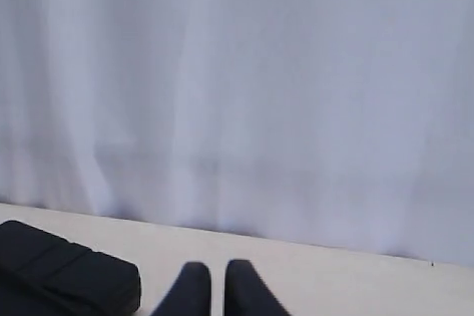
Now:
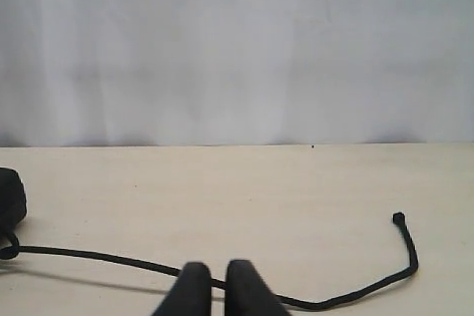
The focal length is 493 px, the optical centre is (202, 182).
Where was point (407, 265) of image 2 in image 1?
out of view
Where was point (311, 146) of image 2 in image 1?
[430, 264]
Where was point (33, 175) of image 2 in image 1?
[146, 252]
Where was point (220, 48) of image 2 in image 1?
[344, 155]
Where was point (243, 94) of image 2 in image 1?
[361, 201]
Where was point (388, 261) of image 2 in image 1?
out of view
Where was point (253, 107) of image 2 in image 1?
[370, 215]
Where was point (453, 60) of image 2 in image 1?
out of view
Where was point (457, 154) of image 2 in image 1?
out of view
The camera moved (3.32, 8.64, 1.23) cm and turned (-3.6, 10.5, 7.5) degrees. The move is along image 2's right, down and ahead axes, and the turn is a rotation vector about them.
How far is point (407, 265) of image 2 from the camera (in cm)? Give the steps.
In image 1: out of view, so can't triangulate
Depth by eye ≈ 47.1 cm
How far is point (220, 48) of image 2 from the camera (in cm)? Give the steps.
In image 1: (344, 155)
Lens distortion: small
With the camera's turn undone = (344, 155) rotated by (3.6, -10.5, -7.5) degrees = (244, 113)
Shift in y = 113 - 48 = 65 px
Pixels from centre = 113 - 182 = -69 px
Depth = (focal length · move down - pixels from centre · move ahead) / shift = (493 · 8.64 - (-69) · 1.23) / 65 = (4259.52 - (-84.87)) / 65 = 4344.39 / 65 = 66.8 cm
